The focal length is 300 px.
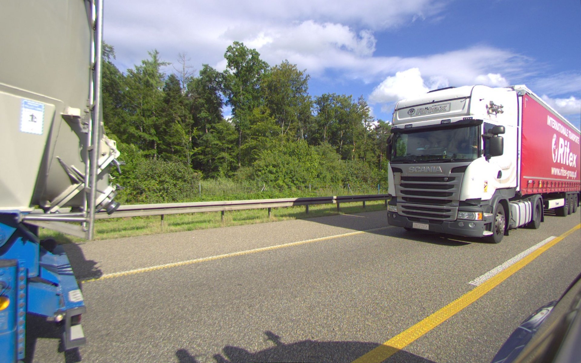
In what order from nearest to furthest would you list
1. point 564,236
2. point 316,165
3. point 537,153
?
point 564,236, point 537,153, point 316,165

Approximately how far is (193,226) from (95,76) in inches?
277

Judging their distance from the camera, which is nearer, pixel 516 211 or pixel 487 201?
pixel 487 201

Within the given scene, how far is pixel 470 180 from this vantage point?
6.62 m

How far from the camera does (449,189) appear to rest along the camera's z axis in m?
6.92

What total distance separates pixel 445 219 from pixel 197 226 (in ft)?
22.1

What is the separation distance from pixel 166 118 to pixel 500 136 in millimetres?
59241

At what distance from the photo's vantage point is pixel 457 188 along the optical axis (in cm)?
677

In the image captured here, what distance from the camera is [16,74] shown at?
5.97 ft

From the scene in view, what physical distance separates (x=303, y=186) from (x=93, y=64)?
67.1 ft

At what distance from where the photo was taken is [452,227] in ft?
22.4

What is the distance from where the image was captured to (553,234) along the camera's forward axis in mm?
8362

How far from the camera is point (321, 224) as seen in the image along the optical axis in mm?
9799

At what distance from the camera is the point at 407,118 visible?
25.6 ft

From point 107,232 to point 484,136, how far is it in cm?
994

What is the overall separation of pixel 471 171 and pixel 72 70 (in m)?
7.18

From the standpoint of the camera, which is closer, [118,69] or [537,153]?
[118,69]

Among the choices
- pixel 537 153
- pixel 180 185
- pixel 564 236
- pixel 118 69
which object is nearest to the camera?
pixel 118 69

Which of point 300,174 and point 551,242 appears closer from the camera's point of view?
point 551,242

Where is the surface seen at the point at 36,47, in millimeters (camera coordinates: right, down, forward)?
(-1564, -783, 1874)

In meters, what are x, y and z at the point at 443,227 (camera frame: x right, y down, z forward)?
(3.65, 1.11, 7.00)

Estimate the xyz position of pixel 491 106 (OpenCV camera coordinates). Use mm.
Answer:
(4679, -1564, 6863)

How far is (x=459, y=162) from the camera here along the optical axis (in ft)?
22.1
